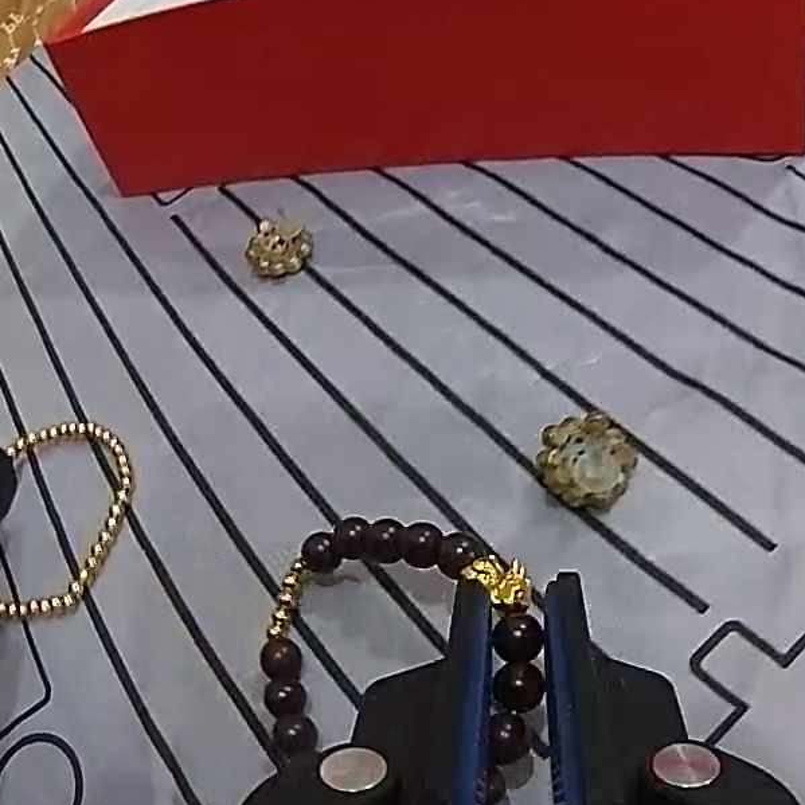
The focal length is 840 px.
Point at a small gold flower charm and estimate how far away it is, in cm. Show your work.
Pixel: (586, 453)
Edge pixels: (551, 426), (620, 494)
Apparent size = sqrt((620 - 551)**2 + (494 - 426)**2) = 97 px
True size ~ 1.9 cm
Depth = focal length * true size / apparent size = 840 * 1.9 / 97 = 16.5 cm
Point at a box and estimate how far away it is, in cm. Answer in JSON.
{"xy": [250, 47], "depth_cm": 21.0}
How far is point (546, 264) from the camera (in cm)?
20.5
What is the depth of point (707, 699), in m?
0.130
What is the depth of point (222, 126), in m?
0.235
